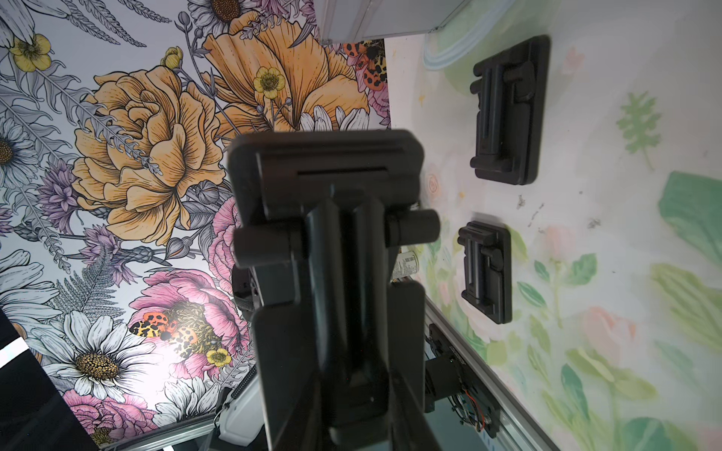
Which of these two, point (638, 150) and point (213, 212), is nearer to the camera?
point (638, 150)

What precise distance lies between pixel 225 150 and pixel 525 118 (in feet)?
1.854

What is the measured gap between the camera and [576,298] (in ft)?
0.742

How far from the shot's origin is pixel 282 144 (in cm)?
6.7

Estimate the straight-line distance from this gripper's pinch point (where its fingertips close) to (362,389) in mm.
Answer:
22

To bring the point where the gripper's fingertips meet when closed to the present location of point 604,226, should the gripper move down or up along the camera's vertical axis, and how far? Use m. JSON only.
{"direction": "up", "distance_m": 0.057}

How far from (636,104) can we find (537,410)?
0.309 meters

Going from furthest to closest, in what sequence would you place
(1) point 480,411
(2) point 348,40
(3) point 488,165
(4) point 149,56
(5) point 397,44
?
(4) point 149,56
(5) point 397,44
(1) point 480,411
(2) point 348,40
(3) point 488,165

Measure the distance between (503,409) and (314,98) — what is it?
64.2 centimetres

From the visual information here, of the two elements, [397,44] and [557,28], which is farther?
[397,44]

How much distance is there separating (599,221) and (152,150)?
0.727 metres

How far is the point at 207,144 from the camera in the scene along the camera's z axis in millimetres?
556

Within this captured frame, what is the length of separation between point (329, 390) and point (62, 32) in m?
0.752

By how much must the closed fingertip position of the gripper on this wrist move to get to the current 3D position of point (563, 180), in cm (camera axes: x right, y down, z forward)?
(17.8, -9.5, 12.0)

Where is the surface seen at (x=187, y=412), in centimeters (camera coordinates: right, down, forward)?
(-49.4, 48.6, 74.5)

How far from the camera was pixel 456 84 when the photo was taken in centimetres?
32.7

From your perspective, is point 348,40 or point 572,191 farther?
point 348,40

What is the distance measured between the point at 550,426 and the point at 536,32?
1.227 ft

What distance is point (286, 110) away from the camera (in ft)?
1.865

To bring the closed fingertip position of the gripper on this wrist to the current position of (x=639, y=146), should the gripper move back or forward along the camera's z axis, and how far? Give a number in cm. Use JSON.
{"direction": "forward", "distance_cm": 6.8}

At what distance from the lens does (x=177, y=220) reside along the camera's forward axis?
589 mm

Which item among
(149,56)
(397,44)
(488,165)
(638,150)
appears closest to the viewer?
(638,150)

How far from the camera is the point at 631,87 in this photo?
162 millimetres

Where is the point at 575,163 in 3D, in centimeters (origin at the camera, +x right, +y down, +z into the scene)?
(17.9, -5.5, 20.4)

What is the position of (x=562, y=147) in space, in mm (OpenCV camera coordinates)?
(175, -69, 212)

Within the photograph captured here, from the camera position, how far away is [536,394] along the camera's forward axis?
296 mm

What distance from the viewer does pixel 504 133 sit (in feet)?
0.798
